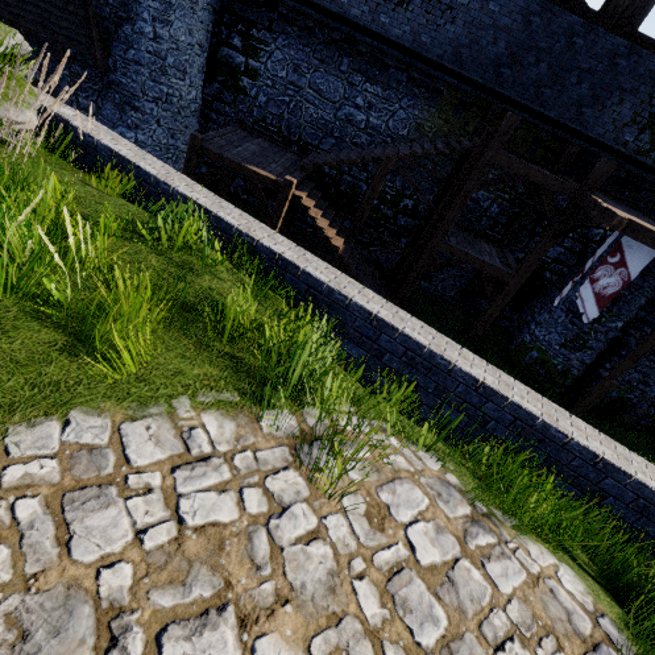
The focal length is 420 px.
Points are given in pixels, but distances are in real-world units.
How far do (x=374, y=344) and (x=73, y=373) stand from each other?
360 centimetres

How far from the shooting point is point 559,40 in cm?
1323

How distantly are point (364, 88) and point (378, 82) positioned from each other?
0.55 meters

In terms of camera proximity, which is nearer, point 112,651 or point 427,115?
point 112,651

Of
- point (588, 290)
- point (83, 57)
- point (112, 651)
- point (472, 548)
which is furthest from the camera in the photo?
point (83, 57)

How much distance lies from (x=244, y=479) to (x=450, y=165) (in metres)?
16.0

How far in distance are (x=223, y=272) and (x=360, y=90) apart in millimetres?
13452

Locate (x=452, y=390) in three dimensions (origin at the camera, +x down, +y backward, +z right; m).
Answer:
(0.78, -5.37, 1.54)

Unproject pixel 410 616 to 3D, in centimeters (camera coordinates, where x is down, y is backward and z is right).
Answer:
(170, -259, 48)

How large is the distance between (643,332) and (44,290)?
17152 millimetres

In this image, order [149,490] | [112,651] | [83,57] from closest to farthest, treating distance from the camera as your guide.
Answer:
[112,651] → [149,490] → [83,57]

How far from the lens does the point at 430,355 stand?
5.30 meters

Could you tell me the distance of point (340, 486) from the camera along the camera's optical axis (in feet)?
10.1

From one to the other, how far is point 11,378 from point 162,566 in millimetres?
1546

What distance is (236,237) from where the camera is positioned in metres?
5.74

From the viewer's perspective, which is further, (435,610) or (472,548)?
(472,548)

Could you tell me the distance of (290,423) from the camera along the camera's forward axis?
10.9ft

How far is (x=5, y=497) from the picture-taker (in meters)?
2.14

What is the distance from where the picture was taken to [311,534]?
270cm

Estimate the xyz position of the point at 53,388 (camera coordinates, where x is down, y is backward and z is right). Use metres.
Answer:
(0.40, -2.70, -1.81)

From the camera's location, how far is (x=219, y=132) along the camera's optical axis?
13354 mm

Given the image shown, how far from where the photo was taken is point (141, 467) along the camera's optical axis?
2.56 metres

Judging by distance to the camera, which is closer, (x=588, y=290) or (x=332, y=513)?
(x=332, y=513)
